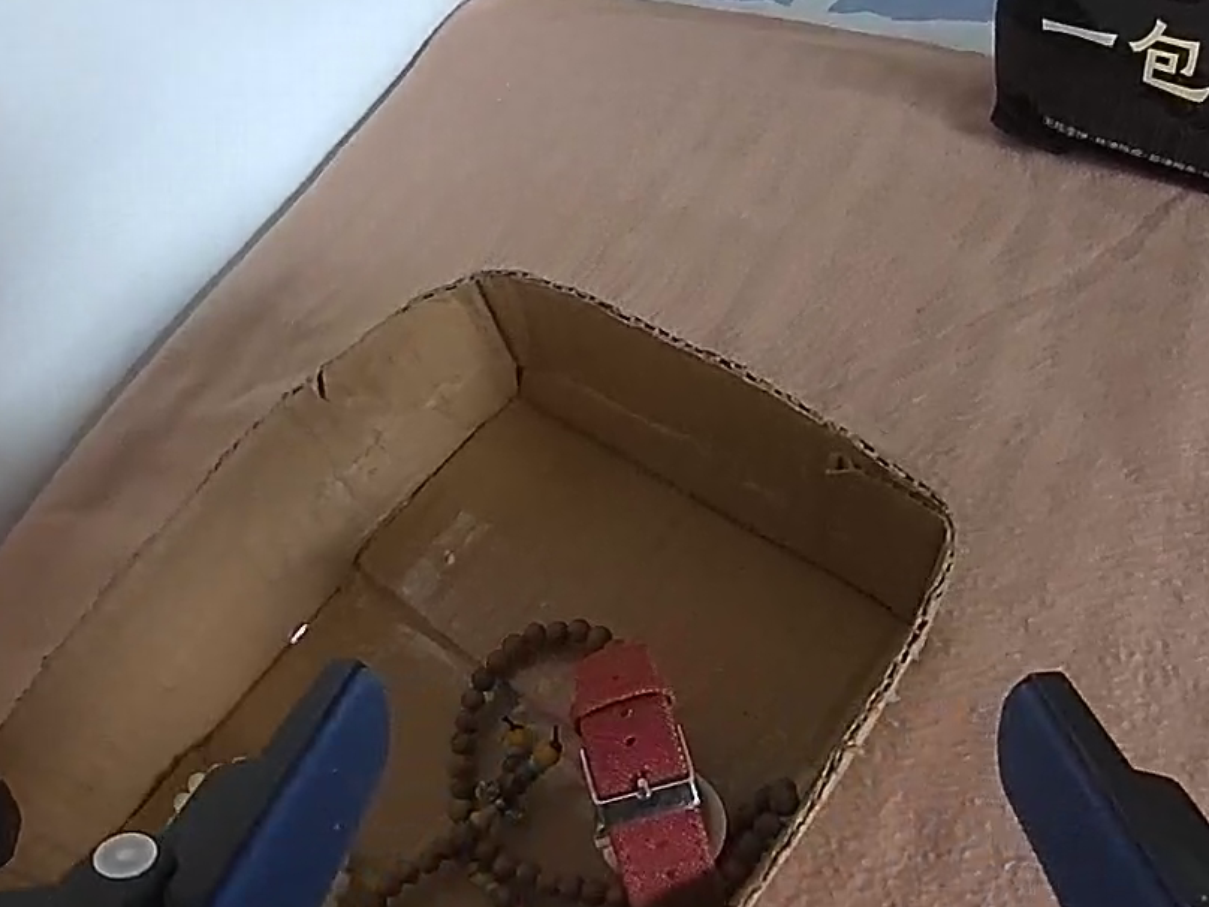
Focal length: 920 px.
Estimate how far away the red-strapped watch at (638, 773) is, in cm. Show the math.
True span ≈ 2.0 cm
Opposite edges: (588, 790), (688, 757)
Span in pixels = √((688 - 588)² + (790 - 757)²) = 105 px
Distance from the camera = focal length · true span / span in pixels = 920 · 2.0 / 105 = 17.5 cm
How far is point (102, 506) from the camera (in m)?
0.315
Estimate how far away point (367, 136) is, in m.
0.430
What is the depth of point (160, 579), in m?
0.227
